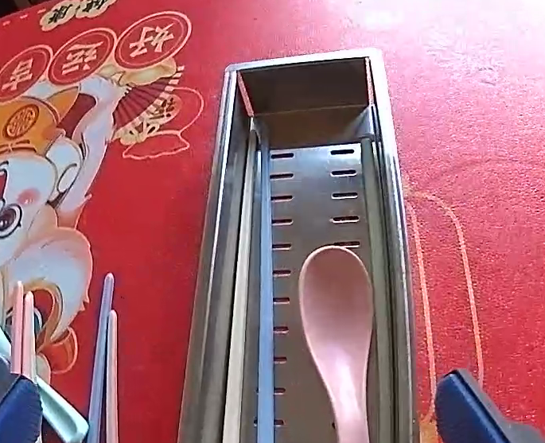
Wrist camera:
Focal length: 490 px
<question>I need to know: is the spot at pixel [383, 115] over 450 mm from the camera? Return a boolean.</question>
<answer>False</answer>
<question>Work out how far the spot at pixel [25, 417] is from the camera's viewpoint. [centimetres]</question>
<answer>Roughly 9.8 cm.</answer>
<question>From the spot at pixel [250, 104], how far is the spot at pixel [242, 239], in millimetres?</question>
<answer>Roughly 97 mm.</answer>
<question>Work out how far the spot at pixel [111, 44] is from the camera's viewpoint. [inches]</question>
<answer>Roughly 16.5 in.</answer>
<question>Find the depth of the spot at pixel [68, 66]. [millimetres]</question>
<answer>Roughly 417 mm.</answer>
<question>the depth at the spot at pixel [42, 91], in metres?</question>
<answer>Roughly 0.405 m.</answer>
